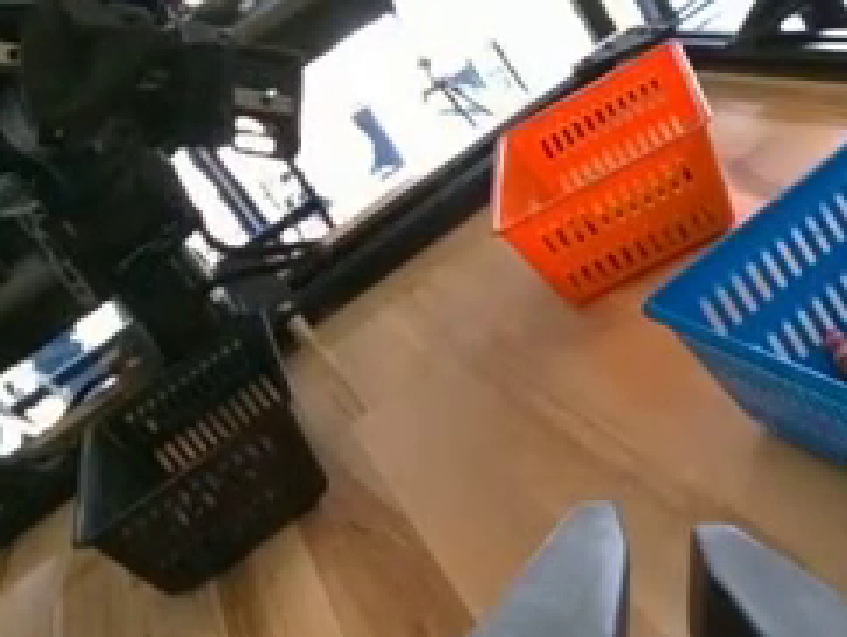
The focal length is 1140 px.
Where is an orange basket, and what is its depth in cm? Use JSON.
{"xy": [610, 197], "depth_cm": 51.7}
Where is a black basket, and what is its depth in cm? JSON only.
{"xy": [197, 470], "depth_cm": 49.0}
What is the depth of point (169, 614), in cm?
51.2
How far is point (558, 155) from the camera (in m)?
0.639
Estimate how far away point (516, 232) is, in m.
0.523
